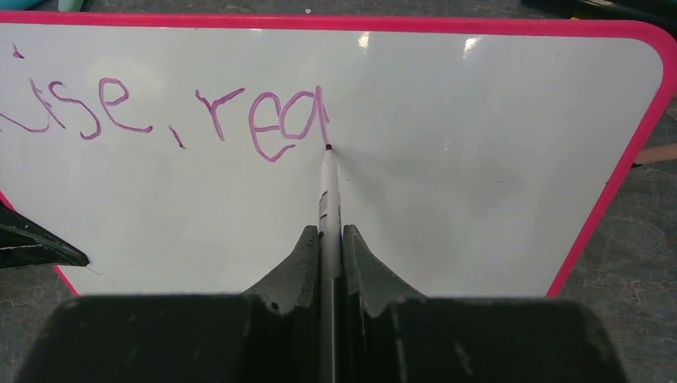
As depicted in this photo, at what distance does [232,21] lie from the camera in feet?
0.524

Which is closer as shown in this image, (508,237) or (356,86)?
(356,86)

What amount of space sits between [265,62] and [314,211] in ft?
0.299

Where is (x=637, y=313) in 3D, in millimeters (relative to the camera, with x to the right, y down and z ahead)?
(285, 115, 324)

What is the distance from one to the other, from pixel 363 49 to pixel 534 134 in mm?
89

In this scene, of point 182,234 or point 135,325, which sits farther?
point 182,234

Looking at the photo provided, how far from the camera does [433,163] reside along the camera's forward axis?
7.09 inches

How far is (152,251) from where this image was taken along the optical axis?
0.276 metres

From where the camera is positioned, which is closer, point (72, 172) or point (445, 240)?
point (445, 240)

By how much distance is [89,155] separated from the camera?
0.228 meters

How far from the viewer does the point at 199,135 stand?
200 millimetres

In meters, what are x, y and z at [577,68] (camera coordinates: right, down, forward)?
(0.099, -0.052, 0.141)

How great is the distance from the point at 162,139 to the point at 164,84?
0.036m

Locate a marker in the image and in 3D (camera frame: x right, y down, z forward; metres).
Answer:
(327, 187), at (-0.004, -0.002, 0.162)

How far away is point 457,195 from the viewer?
0.189 meters

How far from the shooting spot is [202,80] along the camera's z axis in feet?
0.590

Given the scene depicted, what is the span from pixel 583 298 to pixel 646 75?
0.271 metres
